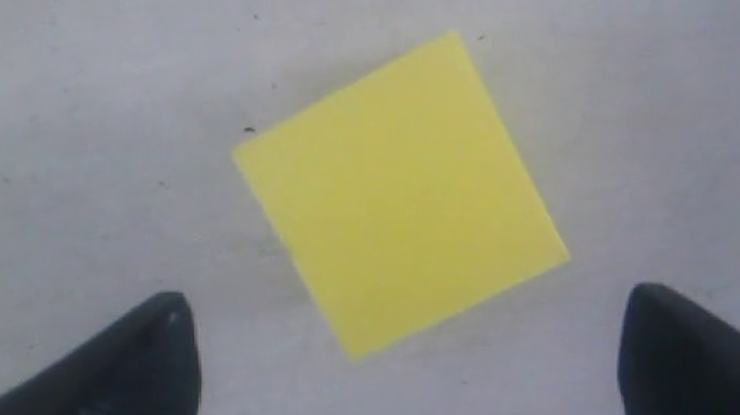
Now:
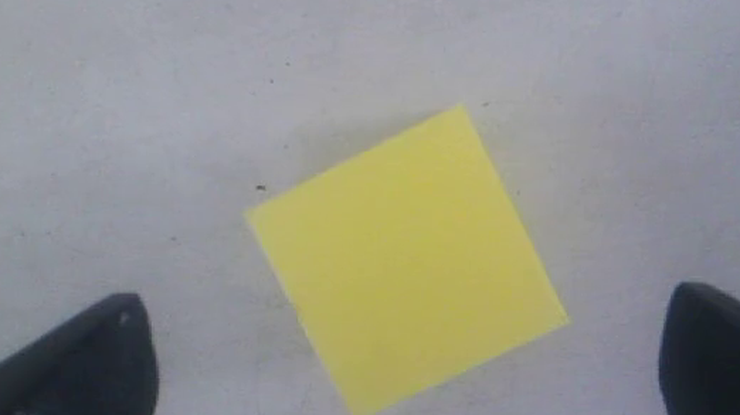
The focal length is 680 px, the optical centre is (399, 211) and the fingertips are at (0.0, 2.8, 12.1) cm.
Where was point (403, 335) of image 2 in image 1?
[398, 274]
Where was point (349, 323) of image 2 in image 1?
[342, 262]
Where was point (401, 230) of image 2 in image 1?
[394, 166]
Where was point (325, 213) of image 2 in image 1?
[314, 148]
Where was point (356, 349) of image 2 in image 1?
[350, 288]
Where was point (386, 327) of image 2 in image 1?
[380, 266]
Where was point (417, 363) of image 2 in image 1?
[412, 301]
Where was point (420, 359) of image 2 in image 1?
[415, 297]
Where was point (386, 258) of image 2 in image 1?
[378, 196]
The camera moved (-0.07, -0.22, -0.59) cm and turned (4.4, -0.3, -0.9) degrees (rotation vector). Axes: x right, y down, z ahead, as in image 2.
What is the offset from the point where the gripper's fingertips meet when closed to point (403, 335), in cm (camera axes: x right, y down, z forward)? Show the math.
In image 1: (398, 274)
Lens distortion: small
Corrected for the turn = (398, 274) rotated by (-4.4, 0.3, 0.9) degrees = (400, 327)
Shift in y = 327 - 335 = -8 px, too small to triangulate
Depth by eye ≈ 16.8 cm
Right of the camera = (x - centre x) * depth / focal length = (403 - 399) * 16.8 / 680 = 0.1 cm
Down from the camera = (y - centre y) * depth / focal length = (335 - 211) * 16.8 / 680 = 3.1 cm
From the fingertips = (right, down, depth) - fingertips = (0.1, 3.1, 16.8) - (0.0, 2.8, 12.1) = (0.1, 0.3, 4.7) cm
Would closing now pinch that exact spot? no
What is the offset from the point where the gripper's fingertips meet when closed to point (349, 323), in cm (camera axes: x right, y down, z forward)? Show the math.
In image 1: (342, 262)
Lens distortion: small
Corrected for the turn = (342, 262) rotated by (-4.4, 0.3, 0.9) degrees = (344, 314)
Shift in y = 314 - 323 = -9 px, too small to triangulate
Depth by eye ≈ 16.8 cm
Right of the camera = (x - centre x) * depth / focal length = (349 - 399) * 16.8 / 680 = -1.2 cm
Down from the camera = (y - centre y) * depth / focal length = (323 - 211) * 16.8 / 680 = 2.8 cm
From the fingertips = (right, down, depth) - fingertips = (-1.2, 2.8, 16.8) - (0.0, 2.8, 12.1) = (-1.2, 0.0, 4.7) cm
Would closing now pinch that exact spot? no
